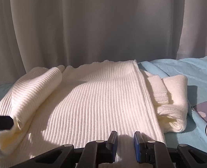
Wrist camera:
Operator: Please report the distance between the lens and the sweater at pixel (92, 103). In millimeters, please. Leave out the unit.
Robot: 204
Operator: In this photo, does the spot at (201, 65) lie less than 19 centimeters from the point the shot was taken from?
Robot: no
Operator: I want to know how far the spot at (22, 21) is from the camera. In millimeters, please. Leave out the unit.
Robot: 350
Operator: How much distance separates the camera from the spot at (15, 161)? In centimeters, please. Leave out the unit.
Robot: 12.4
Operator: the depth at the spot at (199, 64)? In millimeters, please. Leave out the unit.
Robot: 295
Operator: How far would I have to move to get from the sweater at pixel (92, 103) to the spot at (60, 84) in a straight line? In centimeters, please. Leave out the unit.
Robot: 8.9
